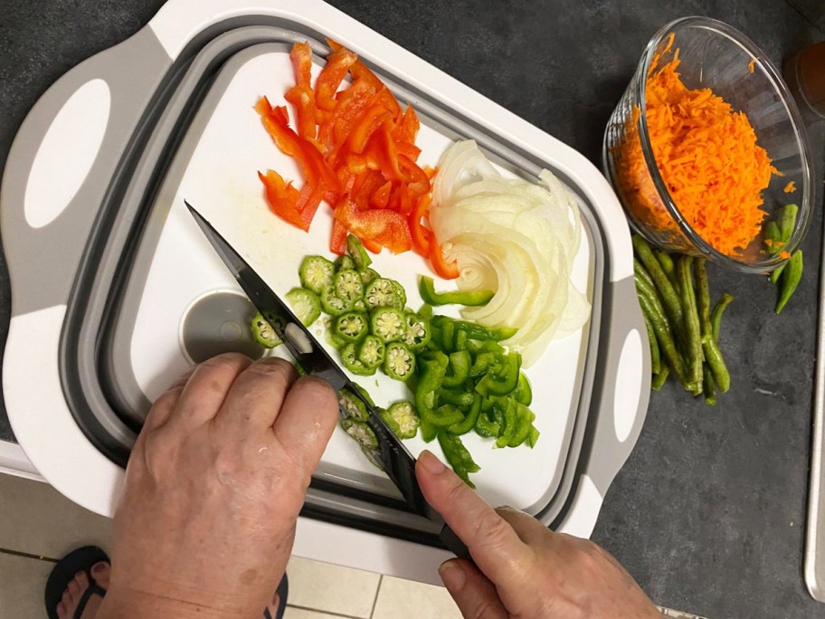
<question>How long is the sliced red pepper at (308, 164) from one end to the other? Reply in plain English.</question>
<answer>63 millimeters end to end.</answer>
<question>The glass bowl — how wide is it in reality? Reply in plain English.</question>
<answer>Best guess: 172 millimeters.</answer>
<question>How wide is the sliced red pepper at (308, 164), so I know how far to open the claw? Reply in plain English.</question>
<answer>About 13 millimeters.</answer>
